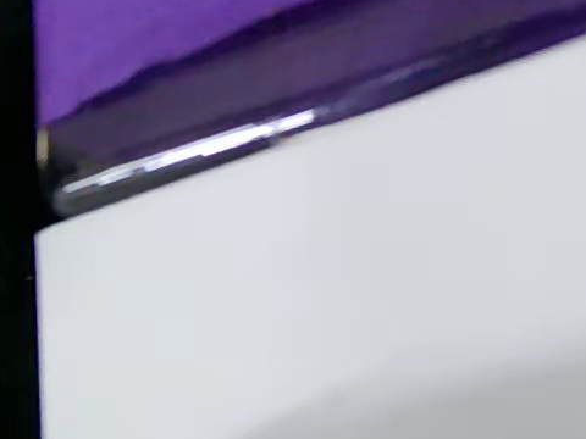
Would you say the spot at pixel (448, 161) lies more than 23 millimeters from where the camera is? Yep
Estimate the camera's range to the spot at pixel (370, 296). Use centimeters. Roughly 5.4 centimeters.
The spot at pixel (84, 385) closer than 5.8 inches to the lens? Yep
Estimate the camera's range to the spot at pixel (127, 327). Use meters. Its depth is about 0.062 meters.
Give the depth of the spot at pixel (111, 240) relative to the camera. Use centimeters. Around 6.3 centimeters.
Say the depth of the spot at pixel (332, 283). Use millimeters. That's 55 millimeters.
